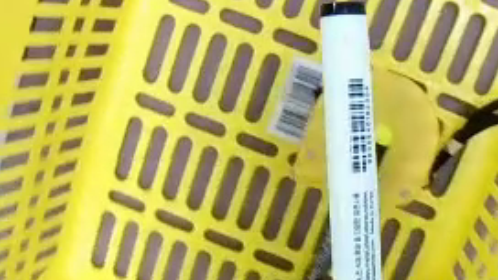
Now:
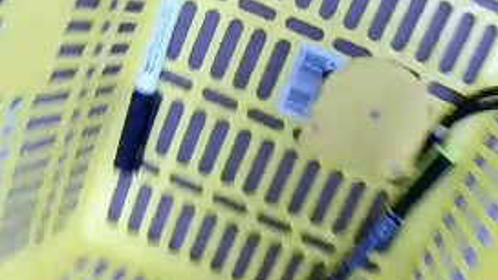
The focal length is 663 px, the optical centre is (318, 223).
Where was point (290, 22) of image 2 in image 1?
[278, 34]
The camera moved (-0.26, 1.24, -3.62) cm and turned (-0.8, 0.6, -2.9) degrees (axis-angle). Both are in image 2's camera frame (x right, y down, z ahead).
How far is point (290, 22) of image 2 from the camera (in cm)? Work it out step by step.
Same point in image 1: (278, 34)
Lens distortion: too large to triangulate
Depth ≈ 33.8 cm
